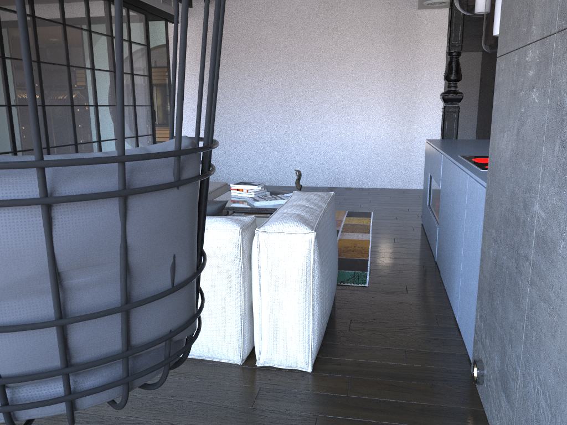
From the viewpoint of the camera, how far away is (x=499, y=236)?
5.80 feet

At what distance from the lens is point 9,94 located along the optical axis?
13.0 feet

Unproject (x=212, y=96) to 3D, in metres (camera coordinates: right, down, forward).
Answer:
(-0.14, -0.24, 0.99)

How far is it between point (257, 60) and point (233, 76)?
1.42 ft

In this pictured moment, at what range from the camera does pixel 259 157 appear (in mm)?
7381

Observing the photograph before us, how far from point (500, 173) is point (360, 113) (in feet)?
17.6

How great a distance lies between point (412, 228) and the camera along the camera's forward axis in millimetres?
4752

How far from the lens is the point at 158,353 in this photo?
1028 mm

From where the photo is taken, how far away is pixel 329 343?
247cm

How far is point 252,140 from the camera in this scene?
289 inches

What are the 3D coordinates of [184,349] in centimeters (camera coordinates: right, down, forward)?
(-21, 28, 104)

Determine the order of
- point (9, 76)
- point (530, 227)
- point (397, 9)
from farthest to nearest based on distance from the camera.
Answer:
point (397, 9) > point (9, 76) > point (530, 227)

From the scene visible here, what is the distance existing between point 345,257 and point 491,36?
1.85 meters

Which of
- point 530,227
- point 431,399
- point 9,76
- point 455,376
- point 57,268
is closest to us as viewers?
point 57,268

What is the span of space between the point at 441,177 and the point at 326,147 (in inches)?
146

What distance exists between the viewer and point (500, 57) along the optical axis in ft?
6.04

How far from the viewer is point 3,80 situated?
3.92 meters

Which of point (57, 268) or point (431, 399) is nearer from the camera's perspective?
point (57, 268)

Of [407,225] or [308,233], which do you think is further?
[407,225]

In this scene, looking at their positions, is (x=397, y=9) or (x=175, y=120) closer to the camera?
(x=397, y=9)

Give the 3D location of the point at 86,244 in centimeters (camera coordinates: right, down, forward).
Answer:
(-33, 5, 81)

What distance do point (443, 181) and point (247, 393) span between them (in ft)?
6.97

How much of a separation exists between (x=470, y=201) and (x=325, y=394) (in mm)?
1158
